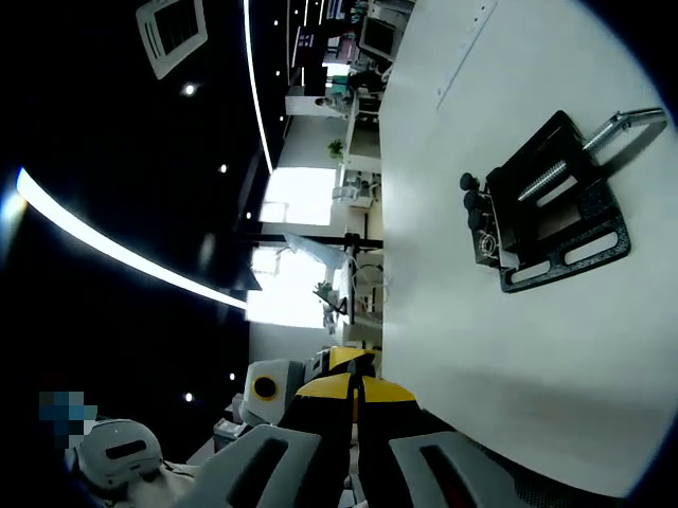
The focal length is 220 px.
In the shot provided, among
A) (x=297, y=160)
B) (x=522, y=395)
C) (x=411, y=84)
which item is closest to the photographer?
(x=522, y=395)

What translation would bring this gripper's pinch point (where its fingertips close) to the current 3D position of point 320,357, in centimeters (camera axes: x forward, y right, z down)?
(9.0, -3.5, 2.8)

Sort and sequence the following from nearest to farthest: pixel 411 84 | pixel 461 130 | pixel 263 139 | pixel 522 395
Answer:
pixel 522 395 < pixel 461 130 < pixel 411 84 < pixel 263 139

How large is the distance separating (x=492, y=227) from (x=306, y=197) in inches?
182.13

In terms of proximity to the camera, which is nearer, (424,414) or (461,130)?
(424,414)

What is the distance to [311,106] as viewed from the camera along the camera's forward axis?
405.6cm

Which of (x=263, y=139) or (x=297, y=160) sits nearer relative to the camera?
(x=263, y=139)

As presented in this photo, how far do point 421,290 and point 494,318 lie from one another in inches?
8.58

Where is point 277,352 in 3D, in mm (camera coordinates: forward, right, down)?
(3909, -1400, 1602)

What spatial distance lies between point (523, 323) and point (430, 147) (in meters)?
0.384

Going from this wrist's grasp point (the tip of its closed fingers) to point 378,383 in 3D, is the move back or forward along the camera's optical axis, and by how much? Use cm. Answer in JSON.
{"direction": "back", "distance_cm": 2.7}

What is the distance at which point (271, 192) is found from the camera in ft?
14.284

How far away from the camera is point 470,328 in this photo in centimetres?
26.2

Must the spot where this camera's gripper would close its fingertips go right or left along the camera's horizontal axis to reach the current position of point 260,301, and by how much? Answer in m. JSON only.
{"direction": "left", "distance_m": 1.709}

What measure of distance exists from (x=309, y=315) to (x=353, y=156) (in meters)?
2.883

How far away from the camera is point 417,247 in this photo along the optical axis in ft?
1.533

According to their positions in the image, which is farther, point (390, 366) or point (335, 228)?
point (335, 228)

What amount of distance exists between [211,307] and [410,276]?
11.983 ft

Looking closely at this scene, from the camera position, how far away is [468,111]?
9.93 inches

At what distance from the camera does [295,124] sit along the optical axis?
449.4 centimetres

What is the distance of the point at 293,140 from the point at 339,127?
1.114 meters

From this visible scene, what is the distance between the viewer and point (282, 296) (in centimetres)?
402.7

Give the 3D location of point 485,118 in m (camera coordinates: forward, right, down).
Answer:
(0.217, 0.187, -0.210)

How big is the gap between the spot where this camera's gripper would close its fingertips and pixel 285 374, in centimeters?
12.2

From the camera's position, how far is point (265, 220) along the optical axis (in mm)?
4305

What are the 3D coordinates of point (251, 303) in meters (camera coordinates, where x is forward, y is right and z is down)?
(3.946, -1.880, 0.653)

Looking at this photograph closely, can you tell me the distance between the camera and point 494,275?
227 mm
